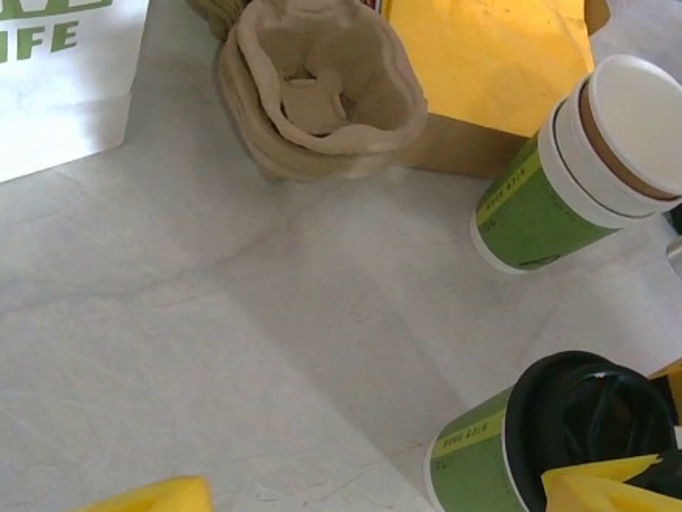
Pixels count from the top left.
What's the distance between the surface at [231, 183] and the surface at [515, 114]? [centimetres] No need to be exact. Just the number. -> 22
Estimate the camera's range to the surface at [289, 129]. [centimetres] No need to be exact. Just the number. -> 32
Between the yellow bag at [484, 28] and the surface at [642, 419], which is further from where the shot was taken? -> yellow bag at [484, 28]
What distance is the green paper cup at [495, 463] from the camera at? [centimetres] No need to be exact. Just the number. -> 26
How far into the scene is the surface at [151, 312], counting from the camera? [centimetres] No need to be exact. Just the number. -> 33
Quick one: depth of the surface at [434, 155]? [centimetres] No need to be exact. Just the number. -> 42
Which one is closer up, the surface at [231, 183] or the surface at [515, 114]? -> surface at [231, 183]
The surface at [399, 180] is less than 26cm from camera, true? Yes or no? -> No.
